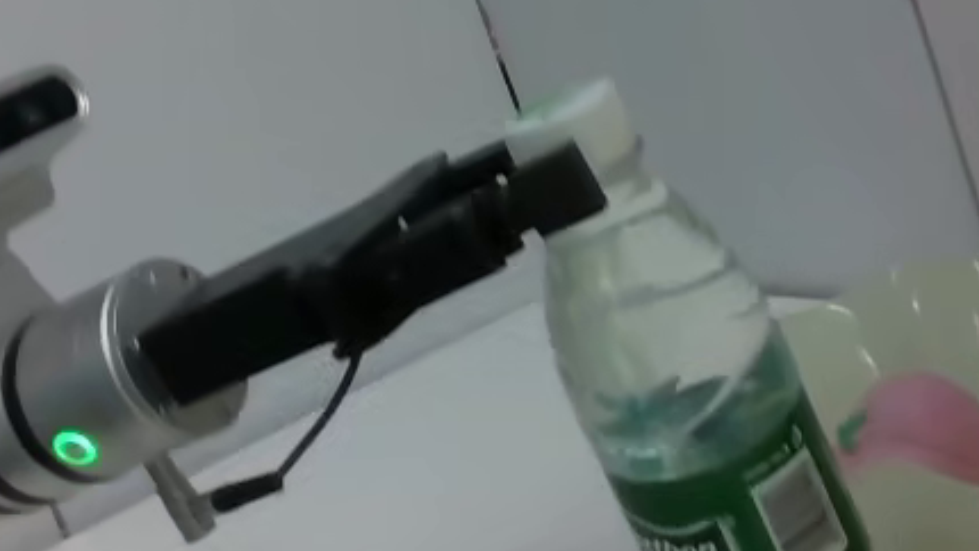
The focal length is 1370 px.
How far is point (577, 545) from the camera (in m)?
0.60
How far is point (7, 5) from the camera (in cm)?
87.8
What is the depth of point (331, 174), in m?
0.97
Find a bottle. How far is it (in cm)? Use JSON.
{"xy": [677, 372], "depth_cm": 37.0}
